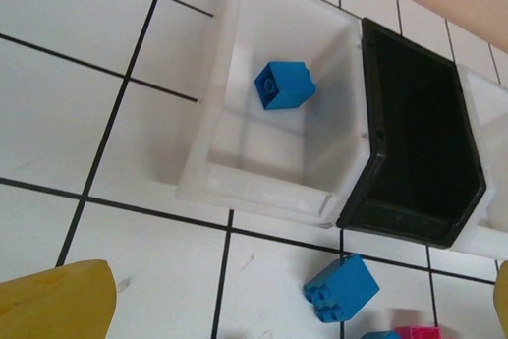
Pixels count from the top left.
<question>If the picture stays fixed, which way must the frame move to put the black bin at (419, 190) in the centre, left or right?</question>
<answer>right</answer>
<question>If the blue lego at (344, 285) had to be moved to sit on the centre marker, should it go right or left?</question>
<answer>left</answer>
